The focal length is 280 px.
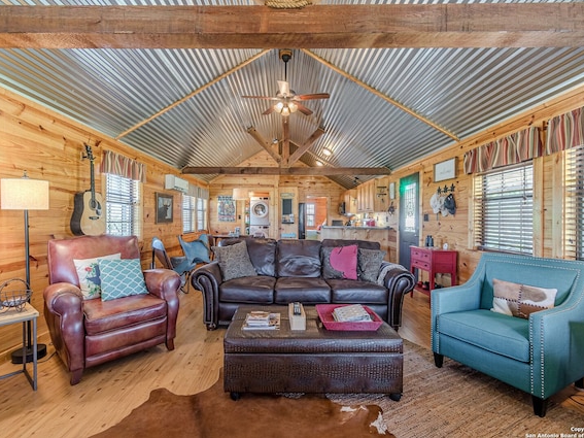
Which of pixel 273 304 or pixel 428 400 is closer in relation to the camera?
pixel 428 400

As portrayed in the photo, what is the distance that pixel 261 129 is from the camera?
6.94 m

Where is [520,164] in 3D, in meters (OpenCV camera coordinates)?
(2.48, -0.59, 3.12)

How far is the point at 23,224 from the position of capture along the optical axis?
2.54m

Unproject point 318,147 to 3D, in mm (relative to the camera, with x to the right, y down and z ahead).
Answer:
(699, -1889, 7468)

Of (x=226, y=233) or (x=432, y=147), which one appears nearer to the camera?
(x=432, y=147)

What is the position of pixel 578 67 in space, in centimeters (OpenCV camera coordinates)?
(229, -121, 231)

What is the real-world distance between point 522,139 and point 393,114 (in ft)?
5.82

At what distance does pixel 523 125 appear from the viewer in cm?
301

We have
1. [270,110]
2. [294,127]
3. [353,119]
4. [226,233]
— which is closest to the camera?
[270,110]

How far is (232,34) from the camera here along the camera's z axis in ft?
5.63

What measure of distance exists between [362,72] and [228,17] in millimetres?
2492

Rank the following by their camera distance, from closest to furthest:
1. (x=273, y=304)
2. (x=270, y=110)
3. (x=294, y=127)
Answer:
1. (x=273, y=304)
2. (x=270, y=110)
3. (x=294, y=127)

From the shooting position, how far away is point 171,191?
6012 mm

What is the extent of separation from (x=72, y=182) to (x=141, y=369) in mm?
2313

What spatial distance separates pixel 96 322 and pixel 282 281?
184 cm

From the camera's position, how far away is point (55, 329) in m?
2.13

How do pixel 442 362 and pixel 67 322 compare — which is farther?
pixel 442 362

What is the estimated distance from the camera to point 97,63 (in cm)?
263

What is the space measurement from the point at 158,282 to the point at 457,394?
2551mm

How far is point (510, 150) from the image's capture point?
121 inches

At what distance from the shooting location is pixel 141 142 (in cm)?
448

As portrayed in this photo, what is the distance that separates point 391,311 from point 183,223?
17.8ft
